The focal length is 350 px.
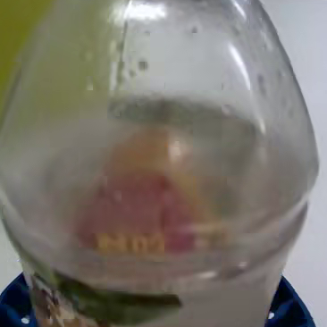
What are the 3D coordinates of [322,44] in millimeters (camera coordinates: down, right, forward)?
(-187, 247, 550)

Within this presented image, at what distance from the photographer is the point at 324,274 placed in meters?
0.226

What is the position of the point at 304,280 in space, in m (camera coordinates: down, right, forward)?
(0.072, 0.086, 0.221)

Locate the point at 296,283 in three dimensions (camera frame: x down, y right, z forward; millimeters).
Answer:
(73, 80, 219)

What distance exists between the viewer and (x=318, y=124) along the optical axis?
0.363 metres

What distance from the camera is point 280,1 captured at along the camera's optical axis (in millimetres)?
744

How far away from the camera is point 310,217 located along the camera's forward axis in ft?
0.861

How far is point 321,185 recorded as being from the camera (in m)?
0.291

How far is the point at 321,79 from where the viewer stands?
44.8 centimetres

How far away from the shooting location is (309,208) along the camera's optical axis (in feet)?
0.884

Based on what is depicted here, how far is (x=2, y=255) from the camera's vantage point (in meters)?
0.219

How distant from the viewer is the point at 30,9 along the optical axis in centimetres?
16.8
